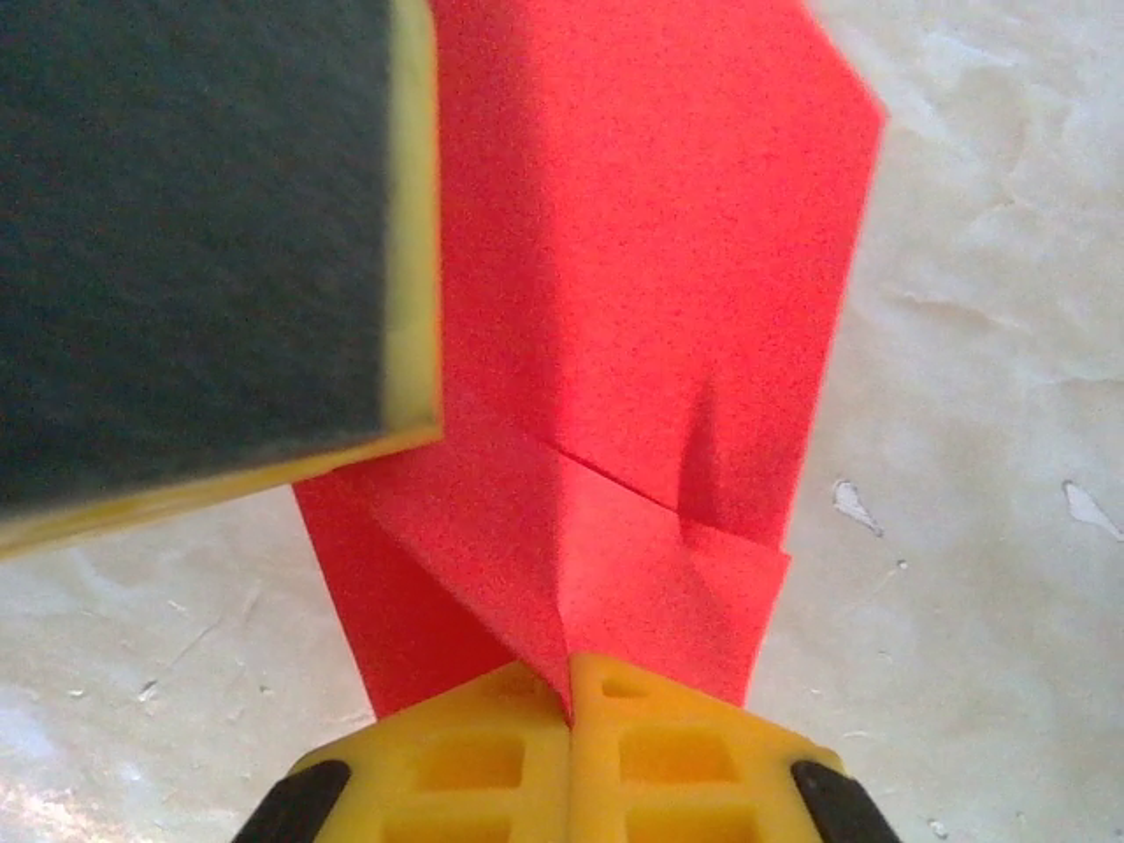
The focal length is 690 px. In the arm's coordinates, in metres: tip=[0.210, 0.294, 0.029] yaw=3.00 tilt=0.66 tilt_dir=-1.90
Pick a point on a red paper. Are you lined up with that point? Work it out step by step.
Red paper: at (657, 162)
Spot straight below the gripper: (546, 666)
Gap right in the picture ≈ 0.022 m
Gap up in the picture ≈ 0.094 m
Picture right, in the arm's axes = (cos(yaw), sin(yaw)) = (cos(3.00), sin(3.00)) = (-0.990, 0.141)
Picture up, in the arm's axes = (-sin(yaw), cos(yaw)) = (-0.141, -0.990)
Move = gap right × picture right + gap up × picture up = 0.022 × (-0.990, 0.141) + 0.094 × (-0.141, -0.990) = (-0.035, -0.090) m
New position = tip + move = (0.210, 0.294) + (-0.035, -0.090) = (0.175, 0.204) m
Distance to move = √((-0.035)² + (-0.090)²) = 0.097 m
Lined up (within 0.02 m)? 0.097 ≥ 0.02, so no
